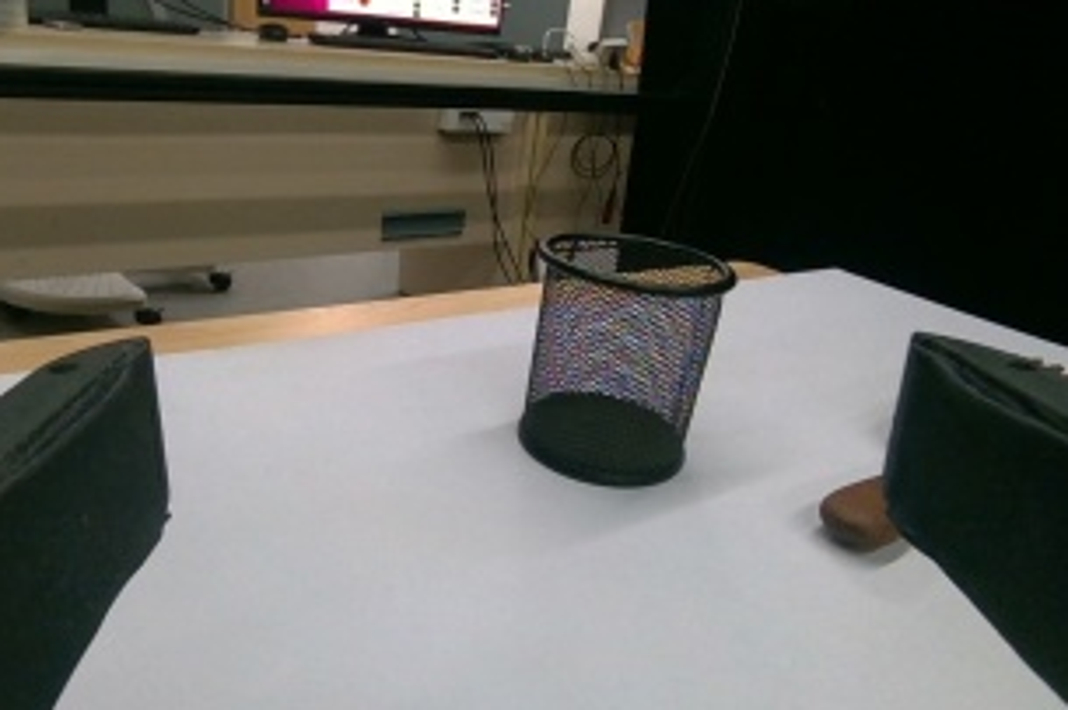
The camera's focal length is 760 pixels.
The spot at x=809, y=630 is 0.0 cm above the tabletop.
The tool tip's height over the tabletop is 14.1 cm.
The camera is 18.7 cm above the tabletop.
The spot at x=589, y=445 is 1.7 cm above the tabletop.
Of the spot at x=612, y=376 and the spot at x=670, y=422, the spot at x=670, y=422 is lower.
